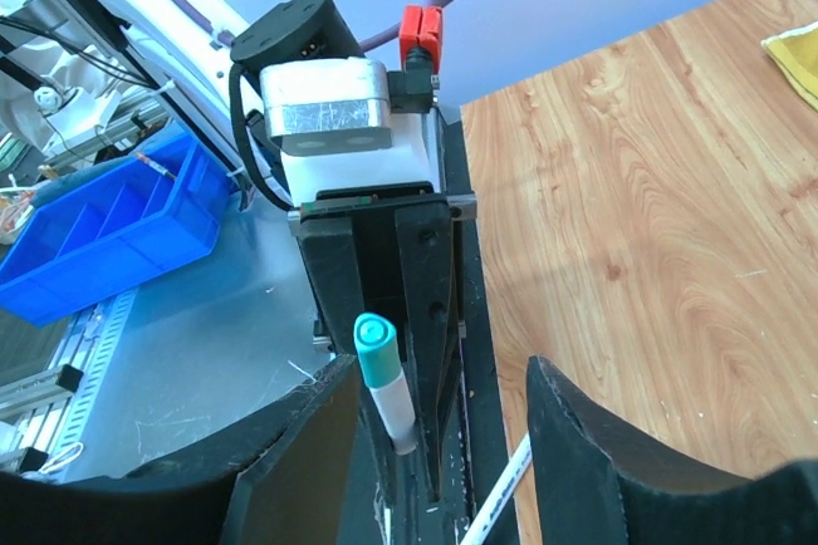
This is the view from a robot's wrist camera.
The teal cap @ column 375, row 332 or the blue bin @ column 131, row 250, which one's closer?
That would be the teal cap.
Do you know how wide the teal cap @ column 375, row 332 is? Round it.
It's about 0.01 meters across.
